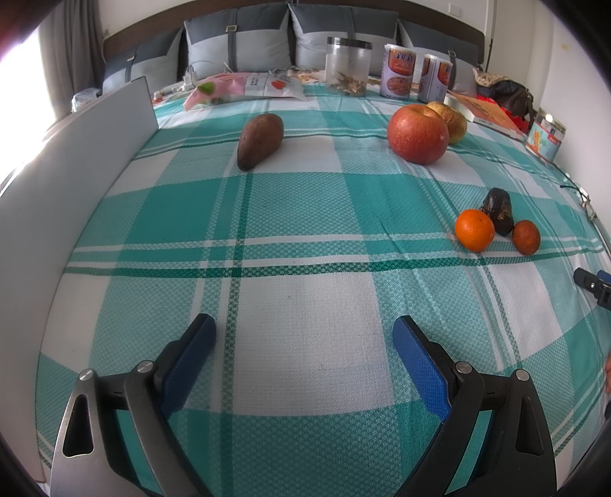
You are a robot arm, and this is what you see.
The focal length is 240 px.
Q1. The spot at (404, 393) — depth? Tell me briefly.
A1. About 9.2 centimetres.

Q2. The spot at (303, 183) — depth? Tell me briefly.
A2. About 18.6 centimetres.

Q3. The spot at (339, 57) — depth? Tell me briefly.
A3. About 31.4 centimetres.

